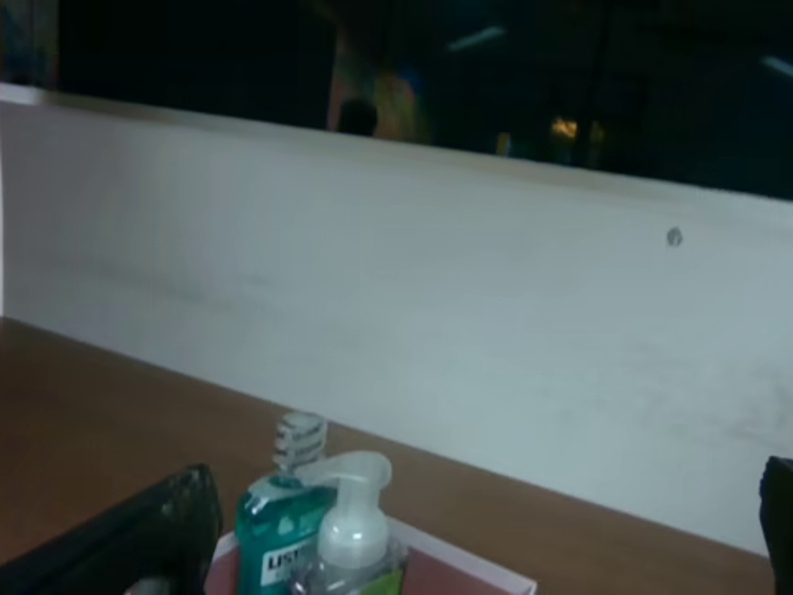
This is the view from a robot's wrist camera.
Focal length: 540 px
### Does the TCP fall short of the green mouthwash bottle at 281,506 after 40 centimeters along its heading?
no

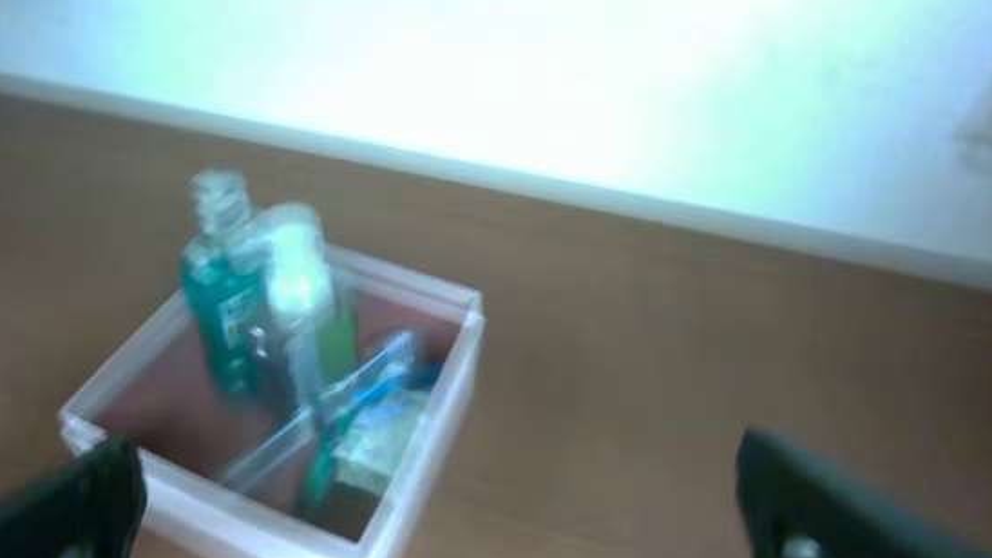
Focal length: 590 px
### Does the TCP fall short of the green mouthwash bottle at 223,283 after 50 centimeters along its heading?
no

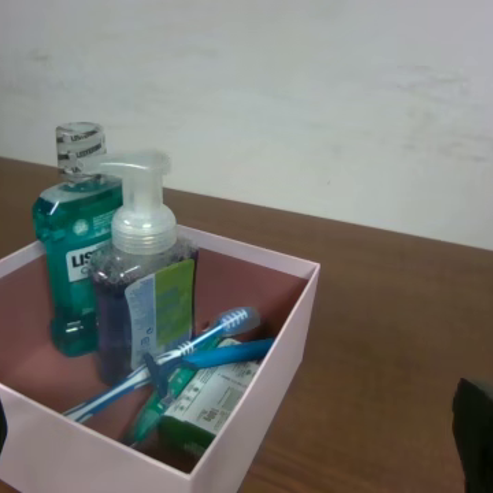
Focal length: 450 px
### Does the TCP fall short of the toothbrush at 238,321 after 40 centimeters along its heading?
no

